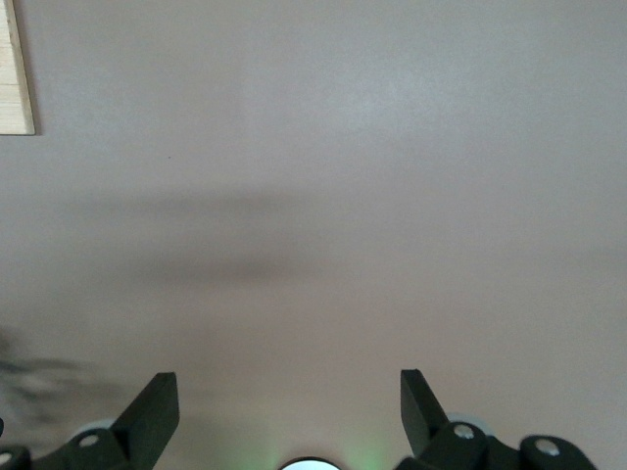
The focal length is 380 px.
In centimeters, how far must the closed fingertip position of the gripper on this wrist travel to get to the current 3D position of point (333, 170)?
41.2

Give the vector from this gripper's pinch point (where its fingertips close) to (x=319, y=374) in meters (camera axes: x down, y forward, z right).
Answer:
(0.168, 0.459, 0.017)

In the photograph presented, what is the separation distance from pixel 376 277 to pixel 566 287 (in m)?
0.299

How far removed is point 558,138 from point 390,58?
266 millimetres

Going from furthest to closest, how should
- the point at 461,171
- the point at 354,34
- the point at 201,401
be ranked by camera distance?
the point at 201,401
the point at 461,171
the point at 354,34

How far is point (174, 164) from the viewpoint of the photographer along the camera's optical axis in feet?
1.777

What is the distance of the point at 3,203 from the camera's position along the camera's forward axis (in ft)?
1.817

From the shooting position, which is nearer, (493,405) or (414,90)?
(414,90)

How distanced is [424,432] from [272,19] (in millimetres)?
523

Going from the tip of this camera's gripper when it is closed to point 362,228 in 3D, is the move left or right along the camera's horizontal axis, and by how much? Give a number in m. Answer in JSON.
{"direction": "right", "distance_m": 0.081}

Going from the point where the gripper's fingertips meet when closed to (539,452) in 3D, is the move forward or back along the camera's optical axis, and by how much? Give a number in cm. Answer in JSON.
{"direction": "back", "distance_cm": 7.1}

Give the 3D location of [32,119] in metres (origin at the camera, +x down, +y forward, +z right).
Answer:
(-0.162, 0.521, -0.393)

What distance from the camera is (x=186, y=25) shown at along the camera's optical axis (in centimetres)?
49.8

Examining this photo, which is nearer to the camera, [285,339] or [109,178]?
[109,178]

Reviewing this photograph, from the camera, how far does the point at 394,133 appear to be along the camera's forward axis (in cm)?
53.2

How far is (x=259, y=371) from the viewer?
2.041 feet

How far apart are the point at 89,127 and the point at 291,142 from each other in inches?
11.21

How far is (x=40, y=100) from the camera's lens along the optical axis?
1.704 feet

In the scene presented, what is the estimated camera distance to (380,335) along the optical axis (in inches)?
23.86

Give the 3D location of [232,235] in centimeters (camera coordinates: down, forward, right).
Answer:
(-0.2, 56.7, -12.4)

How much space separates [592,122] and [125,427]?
64.7 centimetres

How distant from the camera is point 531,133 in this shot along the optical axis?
53.2 cm

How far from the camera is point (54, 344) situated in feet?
2.000

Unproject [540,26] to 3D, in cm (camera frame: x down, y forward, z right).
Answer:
(-27.9, 49.9, 29.8)

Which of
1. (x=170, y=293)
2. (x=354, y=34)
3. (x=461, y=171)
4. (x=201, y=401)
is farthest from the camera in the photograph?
(x=201, y=401)

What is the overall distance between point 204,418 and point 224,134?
1.550 ft

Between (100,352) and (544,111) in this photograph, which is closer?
(544,111)
